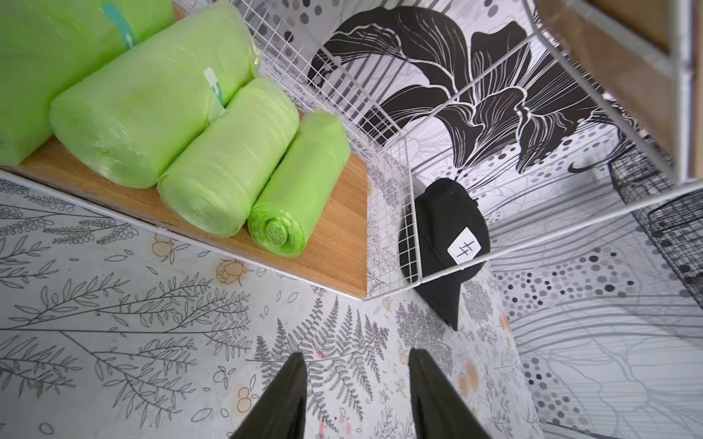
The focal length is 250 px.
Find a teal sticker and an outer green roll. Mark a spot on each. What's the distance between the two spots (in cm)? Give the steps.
Teal sticker: pixel (113, 15), depth ≈ 13.9 cm
Outer green roll: pixel (289, 206), depth ≈ 17.6 cm
Difference across the image ≈ 13.3 cm
Depth difference = 17.6 - 13.9 = 3.7 cm
Total distance = sqrt(difference across the image^2 + depth difference^2) = sqrt(13.3^2 + 3.7^2) = 13.8 cm
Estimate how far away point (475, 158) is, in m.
0.539
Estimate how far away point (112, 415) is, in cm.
12.2
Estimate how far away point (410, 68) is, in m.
0.379
